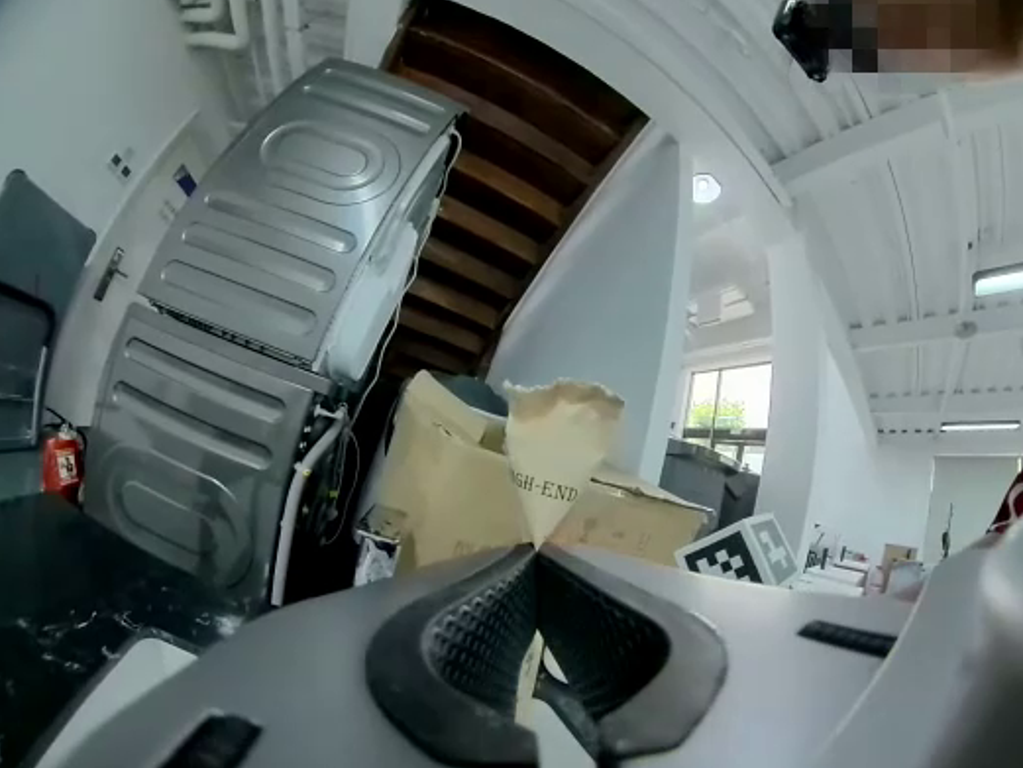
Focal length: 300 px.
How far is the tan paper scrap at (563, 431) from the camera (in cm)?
11.4
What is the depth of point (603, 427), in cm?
11.2
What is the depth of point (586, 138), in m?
1.206
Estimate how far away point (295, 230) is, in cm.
46.4
